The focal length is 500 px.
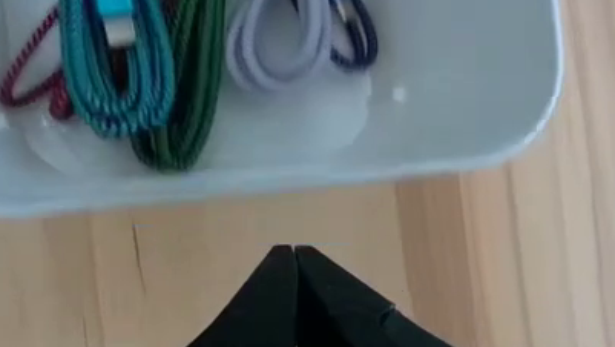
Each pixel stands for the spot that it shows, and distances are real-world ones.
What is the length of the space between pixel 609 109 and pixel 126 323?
215mm

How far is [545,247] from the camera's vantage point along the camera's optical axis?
0.216 m

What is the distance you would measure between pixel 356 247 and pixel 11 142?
125 mm

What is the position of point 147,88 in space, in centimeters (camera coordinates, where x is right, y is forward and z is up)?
(-4.3, 13.0, 2.3)

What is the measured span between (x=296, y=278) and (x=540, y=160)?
16.3 centimetres

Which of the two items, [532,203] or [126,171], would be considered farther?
[532,203]

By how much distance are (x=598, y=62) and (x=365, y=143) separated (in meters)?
0.116

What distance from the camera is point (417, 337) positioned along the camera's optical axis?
6.8 centimetres

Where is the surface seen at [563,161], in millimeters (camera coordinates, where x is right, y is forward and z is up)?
(106, 219, 5)

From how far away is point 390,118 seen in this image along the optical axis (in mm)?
186

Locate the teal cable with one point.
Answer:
(109, 37)

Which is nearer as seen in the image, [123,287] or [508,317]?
[123,287]

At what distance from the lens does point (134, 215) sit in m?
0.162

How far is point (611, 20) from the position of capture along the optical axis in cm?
22.7

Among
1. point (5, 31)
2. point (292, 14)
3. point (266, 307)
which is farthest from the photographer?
point (292, 14)

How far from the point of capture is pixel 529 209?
8.40 inches

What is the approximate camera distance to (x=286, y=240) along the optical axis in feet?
0.588

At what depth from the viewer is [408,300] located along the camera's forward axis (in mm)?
195
